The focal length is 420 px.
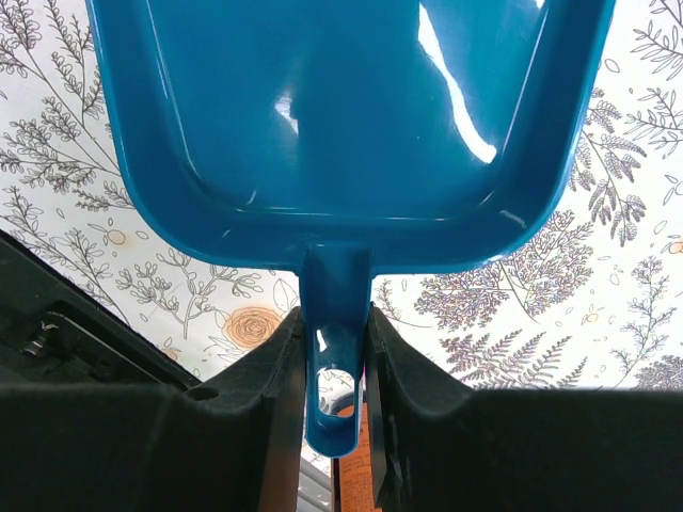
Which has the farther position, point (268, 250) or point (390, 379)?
point (268, 250)

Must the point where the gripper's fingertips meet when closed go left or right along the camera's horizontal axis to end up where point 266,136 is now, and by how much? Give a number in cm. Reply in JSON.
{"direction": "left", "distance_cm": 2.2}

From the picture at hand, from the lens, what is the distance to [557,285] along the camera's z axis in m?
0.254

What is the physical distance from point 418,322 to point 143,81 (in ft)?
0.681

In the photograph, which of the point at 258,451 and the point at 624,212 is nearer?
the point at 258,451

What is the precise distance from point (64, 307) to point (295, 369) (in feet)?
0.699

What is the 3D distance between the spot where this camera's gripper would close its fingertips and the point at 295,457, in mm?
55

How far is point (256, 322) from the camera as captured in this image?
26.2cm

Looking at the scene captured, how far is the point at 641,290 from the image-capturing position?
259 mm

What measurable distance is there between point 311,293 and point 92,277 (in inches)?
6.87

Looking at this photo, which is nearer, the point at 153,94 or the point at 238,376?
the point at 238,376

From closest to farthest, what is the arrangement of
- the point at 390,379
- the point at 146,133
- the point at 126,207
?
the point at 390,379 < the point at 146,133 < the point at 126,207

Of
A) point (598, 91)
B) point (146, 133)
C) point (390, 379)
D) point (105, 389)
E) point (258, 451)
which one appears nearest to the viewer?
point (105, 389)

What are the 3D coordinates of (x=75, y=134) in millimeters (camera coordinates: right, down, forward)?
(-120, -57, 187)

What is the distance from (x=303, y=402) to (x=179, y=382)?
20.6cm

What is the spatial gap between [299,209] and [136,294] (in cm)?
15.9

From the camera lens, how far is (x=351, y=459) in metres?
0.270

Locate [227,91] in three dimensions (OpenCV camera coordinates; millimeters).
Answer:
(-33, -49, 122)

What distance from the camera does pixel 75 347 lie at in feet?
0.870

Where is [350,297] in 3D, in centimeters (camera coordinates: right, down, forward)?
(0.3, 1.1, 12.5)

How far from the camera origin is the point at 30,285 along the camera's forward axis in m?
0.238

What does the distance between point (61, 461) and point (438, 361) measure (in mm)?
280

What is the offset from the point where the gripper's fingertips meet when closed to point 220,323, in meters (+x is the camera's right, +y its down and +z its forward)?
(-0.074, 0.020, 0.112)

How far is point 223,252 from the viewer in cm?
11.4

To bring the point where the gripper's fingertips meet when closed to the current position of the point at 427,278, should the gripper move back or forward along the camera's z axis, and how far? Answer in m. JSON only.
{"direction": "forward", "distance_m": 0.097}

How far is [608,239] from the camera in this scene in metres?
0.235

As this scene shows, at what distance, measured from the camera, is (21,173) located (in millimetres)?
197
